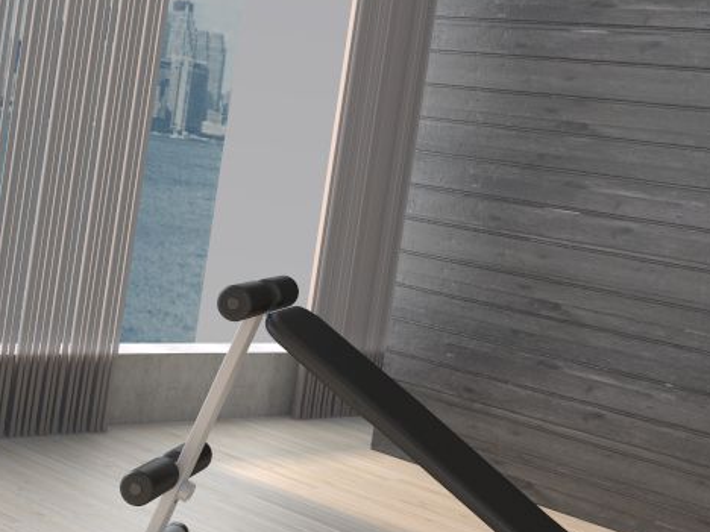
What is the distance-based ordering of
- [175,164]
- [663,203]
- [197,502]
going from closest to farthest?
[197,502], [663,203], [175,164]

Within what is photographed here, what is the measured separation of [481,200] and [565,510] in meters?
1.11

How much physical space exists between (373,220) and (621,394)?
5.19ft

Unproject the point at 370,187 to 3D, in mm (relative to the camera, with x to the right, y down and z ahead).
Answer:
(67, -327, 5560)

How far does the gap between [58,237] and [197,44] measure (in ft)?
98.6

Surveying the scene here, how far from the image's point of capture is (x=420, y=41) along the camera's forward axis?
5633 millimetres

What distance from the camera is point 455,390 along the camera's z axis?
4.84m

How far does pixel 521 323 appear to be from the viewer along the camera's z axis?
4663 mm

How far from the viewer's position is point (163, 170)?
33981 millimetres

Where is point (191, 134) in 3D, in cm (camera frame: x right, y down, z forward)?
(-412, -335, 3409)

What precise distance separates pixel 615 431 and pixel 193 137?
3035 cm

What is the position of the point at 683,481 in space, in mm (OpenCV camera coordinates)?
(1031, 675, 4222)

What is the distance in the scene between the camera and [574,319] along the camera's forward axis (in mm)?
4515

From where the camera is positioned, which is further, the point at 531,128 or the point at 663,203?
the point at 531,128

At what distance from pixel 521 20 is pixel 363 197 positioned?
117 cm

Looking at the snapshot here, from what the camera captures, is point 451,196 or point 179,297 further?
point 179,297

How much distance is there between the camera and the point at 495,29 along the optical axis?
15.7 feet

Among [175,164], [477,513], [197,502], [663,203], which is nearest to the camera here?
[477,513]

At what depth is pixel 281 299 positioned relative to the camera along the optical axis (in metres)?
3.26

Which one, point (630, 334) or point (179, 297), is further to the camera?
point (179, 297)

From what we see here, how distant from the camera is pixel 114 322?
185 inches

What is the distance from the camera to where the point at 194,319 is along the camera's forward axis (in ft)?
114

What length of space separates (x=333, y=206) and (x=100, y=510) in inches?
77.4
